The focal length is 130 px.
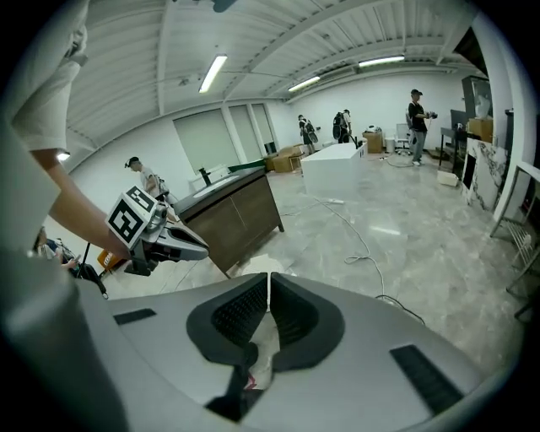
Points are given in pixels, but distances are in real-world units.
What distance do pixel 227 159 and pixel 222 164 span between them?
23.1 centimetres

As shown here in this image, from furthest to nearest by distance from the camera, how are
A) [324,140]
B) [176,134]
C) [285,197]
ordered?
[324,140] > [176,134] > [285,197]

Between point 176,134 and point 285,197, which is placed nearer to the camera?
point 285,197

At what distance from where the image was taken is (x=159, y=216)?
0.200 m

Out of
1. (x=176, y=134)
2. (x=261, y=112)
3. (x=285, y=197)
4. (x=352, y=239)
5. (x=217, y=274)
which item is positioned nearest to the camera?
(x=352, y=239)

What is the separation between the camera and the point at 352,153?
1.437 meters

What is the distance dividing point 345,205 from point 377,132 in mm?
3568

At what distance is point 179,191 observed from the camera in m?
3.112

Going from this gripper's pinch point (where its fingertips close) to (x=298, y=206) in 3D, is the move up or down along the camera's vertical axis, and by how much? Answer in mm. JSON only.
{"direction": "up", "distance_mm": 151}

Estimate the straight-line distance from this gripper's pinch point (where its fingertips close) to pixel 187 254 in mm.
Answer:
181

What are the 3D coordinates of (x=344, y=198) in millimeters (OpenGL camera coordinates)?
(990, 192, -1563)

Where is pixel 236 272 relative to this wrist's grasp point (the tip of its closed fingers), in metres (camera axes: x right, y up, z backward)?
(-0.312, -0.512, -1.011)

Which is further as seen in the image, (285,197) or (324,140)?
(324,140)

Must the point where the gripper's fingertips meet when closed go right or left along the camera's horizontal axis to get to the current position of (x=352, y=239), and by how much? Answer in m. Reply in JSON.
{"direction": "right", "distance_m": 0.755}

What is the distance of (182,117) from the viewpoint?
8.954ft

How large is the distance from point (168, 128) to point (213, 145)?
140.6 cm

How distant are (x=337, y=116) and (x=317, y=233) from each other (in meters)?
4.000

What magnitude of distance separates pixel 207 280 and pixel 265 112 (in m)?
5.751

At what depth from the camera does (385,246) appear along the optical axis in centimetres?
84.3

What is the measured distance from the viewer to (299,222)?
149.6 centimetres

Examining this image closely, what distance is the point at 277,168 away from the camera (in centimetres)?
384.9

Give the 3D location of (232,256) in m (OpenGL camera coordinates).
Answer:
(-0.324, -0.366, -1.031)

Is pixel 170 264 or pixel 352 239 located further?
pixel 170 264

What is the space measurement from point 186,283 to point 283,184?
2.487 m

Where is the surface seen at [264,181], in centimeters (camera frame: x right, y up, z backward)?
(-5.4, 28.0, -112.0)

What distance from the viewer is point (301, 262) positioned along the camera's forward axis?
1.025 metres

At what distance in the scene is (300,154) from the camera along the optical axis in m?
3.470
